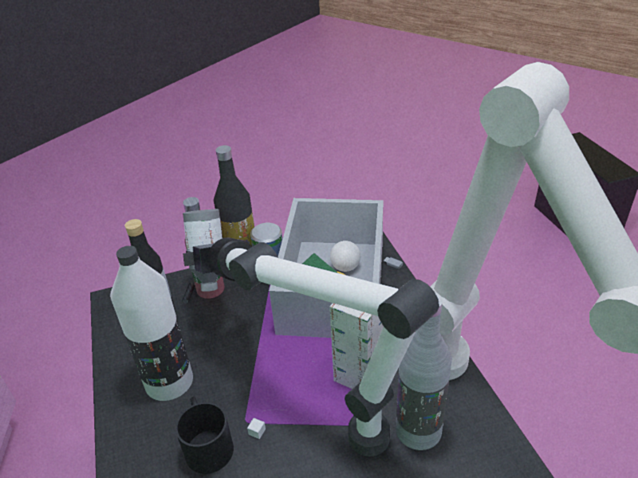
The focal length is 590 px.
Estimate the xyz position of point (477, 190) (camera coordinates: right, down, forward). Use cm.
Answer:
(21.6, -6.6, 80.0)

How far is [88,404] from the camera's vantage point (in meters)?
1.964

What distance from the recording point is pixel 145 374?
1.008 m

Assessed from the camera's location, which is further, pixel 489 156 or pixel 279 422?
pixel 279 422

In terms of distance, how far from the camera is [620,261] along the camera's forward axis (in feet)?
2.204

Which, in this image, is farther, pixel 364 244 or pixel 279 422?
pixel 364 244

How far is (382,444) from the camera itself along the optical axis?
3.047 ft

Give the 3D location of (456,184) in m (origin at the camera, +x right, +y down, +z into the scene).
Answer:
(0.675, -0.268, 2.879)

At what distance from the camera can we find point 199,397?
1.052 meters

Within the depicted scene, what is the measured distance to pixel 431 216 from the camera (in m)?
2.686

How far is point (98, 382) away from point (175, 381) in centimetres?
17.0

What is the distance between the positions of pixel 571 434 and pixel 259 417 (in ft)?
3.947

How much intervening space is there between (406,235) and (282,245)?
4.841ft

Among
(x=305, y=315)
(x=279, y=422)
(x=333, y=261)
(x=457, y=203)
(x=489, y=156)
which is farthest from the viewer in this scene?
(x=457, y=203)

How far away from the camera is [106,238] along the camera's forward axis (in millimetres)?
2677

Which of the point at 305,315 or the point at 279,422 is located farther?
the point at 305,315

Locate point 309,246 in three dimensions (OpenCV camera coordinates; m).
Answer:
(-0.023, 0.018, 1.362)

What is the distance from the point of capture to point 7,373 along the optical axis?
6.846 feet

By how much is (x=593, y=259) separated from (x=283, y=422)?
573mm

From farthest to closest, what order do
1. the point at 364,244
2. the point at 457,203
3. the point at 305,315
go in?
the point at 457,203
the point at 364,244
the point at 305,315

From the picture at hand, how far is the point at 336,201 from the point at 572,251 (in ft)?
5.063

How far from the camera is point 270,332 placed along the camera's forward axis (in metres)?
1.162

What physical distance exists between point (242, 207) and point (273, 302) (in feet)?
0.709
